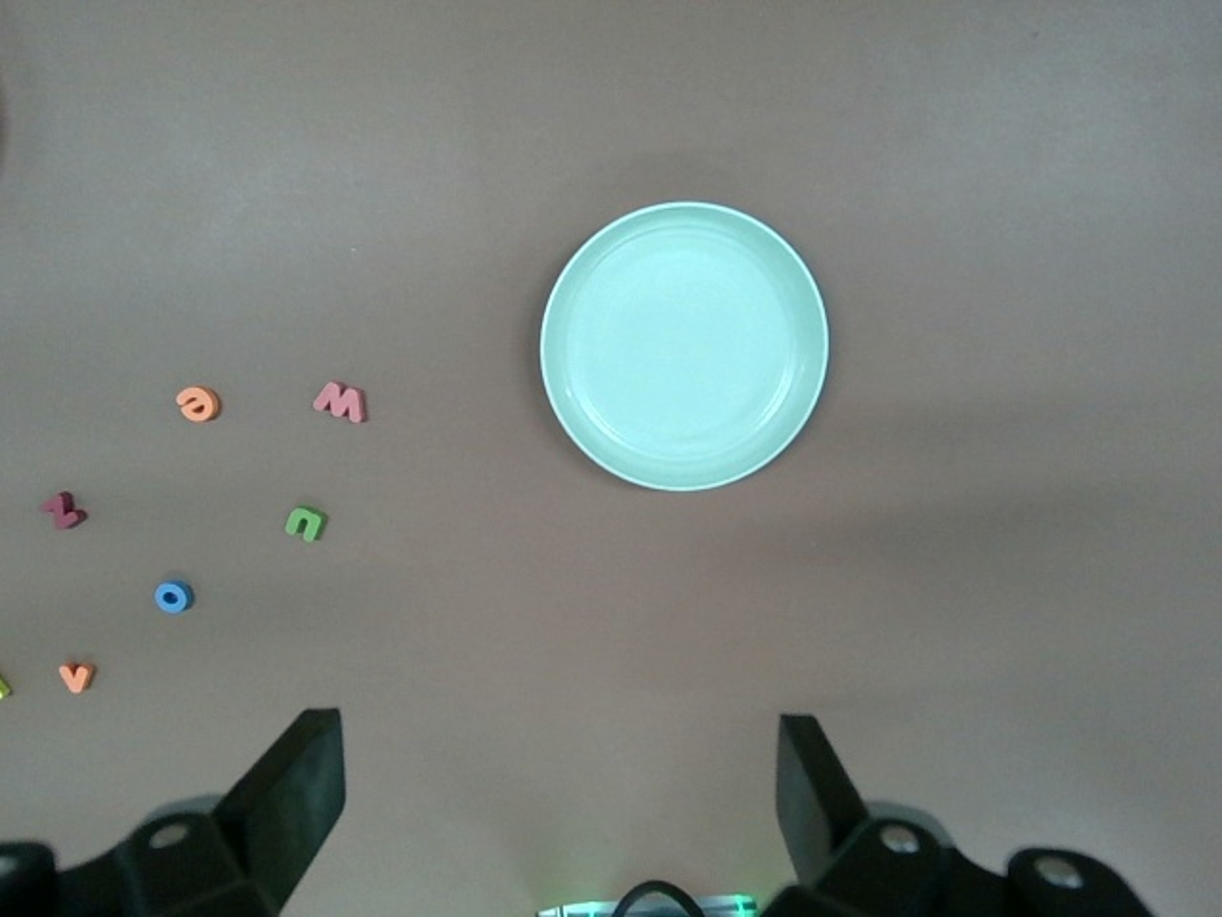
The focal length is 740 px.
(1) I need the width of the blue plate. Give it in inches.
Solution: In reality, the blue plate is 7.8 inches wide.
